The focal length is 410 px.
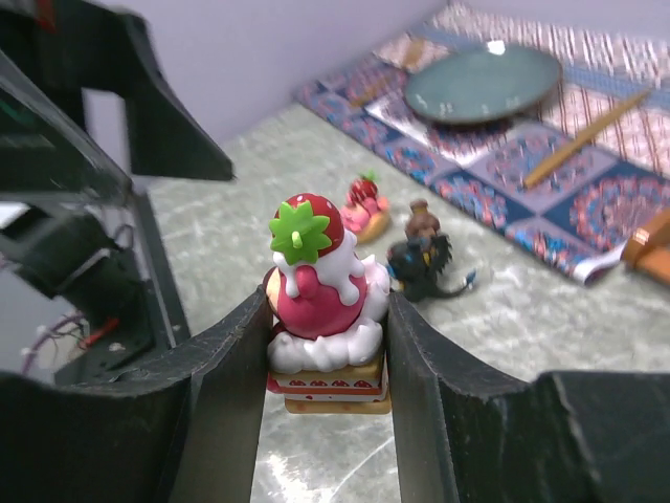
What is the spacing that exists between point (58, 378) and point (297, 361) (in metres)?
0.446

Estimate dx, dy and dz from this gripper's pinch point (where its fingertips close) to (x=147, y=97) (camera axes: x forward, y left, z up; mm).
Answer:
(102, 115, 112)

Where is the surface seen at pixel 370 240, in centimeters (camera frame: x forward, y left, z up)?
(45.7, -3.0, 1.0)

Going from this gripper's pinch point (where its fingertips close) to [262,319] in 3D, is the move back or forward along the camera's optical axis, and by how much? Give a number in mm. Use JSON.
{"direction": "back", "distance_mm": 24}

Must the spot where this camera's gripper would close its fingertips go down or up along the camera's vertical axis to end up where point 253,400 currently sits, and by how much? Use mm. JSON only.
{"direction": "down", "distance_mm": 24}

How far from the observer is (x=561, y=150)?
1.511 feet

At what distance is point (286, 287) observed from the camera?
12.3cm

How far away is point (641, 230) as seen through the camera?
0.322 metres

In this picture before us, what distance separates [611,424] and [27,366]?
607mm

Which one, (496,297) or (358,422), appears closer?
(358,422)

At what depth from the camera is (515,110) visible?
19.84 inches

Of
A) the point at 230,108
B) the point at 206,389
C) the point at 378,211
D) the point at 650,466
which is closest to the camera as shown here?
the point at 650,466

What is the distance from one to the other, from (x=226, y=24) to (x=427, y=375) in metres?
0.728

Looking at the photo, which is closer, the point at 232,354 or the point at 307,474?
the point at 232,354

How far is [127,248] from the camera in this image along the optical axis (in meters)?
0.581

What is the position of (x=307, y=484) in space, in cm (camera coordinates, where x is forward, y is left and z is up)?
(30.4, 2.7, -17.5)

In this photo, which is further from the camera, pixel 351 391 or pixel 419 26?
pixel 419 26

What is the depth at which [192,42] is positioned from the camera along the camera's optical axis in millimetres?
647

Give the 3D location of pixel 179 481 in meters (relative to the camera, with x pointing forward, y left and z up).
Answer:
(0.070, 0.028, -0.040)

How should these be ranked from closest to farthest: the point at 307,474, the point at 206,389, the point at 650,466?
the point at 650,466 < the point at 206,389 < the point at 307,474

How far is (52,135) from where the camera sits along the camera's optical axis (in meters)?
0.163

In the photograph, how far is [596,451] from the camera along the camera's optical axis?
30 millimetres

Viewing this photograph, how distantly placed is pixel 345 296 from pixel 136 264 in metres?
0.507

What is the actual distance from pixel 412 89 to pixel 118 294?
487mm

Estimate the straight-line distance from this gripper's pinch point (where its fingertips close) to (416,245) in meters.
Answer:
0.217

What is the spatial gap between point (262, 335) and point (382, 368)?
40mm

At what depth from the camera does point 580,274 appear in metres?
0.339
